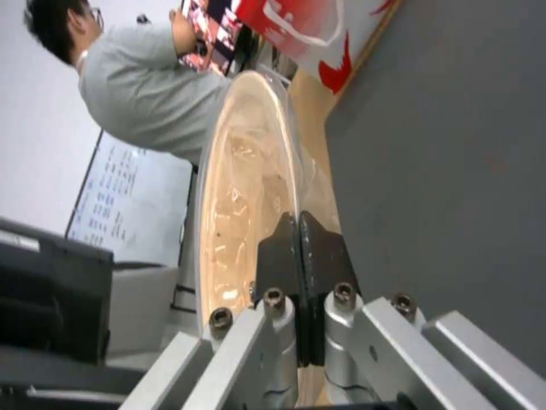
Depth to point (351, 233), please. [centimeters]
approximately 53.5 cm
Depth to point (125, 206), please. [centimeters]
approximately 240.5 cm
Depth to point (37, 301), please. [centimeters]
approximately 51.2 cm
